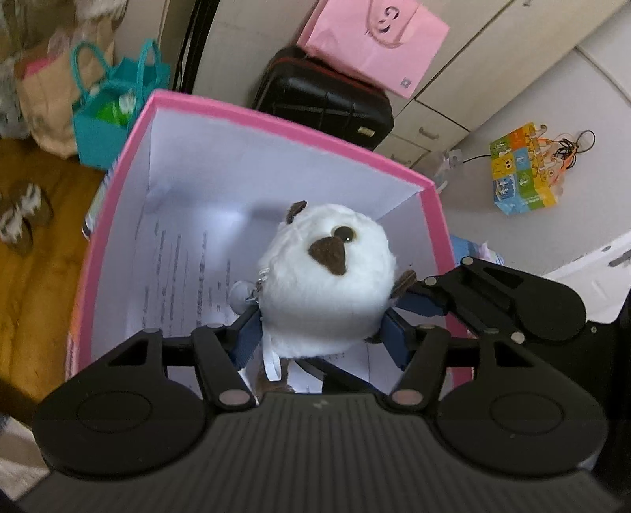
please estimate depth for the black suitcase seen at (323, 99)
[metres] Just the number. 0.637
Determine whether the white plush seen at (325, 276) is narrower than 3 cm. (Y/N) N.
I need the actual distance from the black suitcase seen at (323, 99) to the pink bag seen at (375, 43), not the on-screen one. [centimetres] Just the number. 19.3
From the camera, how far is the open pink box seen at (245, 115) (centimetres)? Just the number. 14.9
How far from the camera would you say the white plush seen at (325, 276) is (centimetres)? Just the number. 12.4
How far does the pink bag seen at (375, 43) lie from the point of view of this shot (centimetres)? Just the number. 57.8
